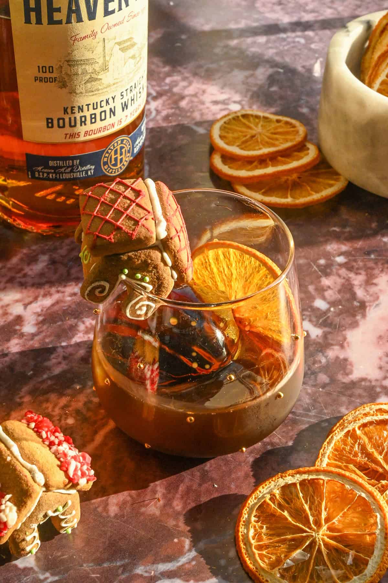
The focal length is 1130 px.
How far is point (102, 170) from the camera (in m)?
0.612
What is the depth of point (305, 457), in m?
0.524
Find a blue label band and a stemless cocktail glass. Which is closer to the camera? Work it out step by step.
Blue label band: at (88, 161), depth ≈ 60.2 cm
Stemless cocktail glass: at (208, 338), depth ≈ 48.6 cm
Compare the depths: 48.6 < 60.2
Closer to the camera: stemless cocktail glass
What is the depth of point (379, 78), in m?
0.679
